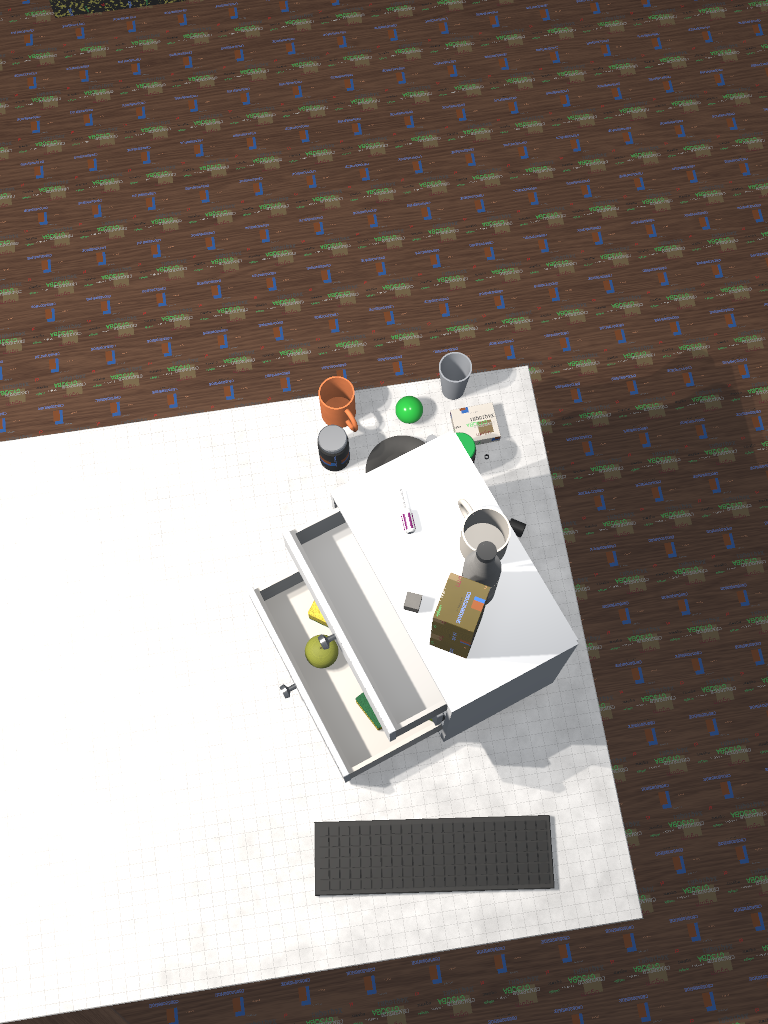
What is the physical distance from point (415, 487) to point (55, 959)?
1066 mm

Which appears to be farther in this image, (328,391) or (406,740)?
(328,391)

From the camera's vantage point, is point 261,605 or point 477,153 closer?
point 261,605

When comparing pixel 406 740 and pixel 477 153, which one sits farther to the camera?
pixel 477 153

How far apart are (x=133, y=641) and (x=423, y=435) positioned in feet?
2.326

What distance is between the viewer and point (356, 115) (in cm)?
368.1

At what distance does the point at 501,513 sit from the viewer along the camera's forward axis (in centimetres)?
205.4

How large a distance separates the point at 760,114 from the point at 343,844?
2534 millimetres

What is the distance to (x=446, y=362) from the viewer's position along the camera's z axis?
8.265ft

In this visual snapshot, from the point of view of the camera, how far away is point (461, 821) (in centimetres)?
230.7

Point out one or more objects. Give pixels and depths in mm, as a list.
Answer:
- bottle (483, 567): 1911 mm

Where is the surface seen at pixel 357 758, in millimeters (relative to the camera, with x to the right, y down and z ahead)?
(-49, 460, 2343)

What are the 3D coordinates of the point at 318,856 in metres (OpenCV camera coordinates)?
(-0.120, 0.629, 2.289)

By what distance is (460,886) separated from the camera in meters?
2.271

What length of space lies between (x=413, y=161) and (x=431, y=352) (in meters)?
0.609

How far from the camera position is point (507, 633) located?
2073mm

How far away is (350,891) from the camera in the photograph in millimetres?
2270

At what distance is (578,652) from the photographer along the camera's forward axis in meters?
2.418
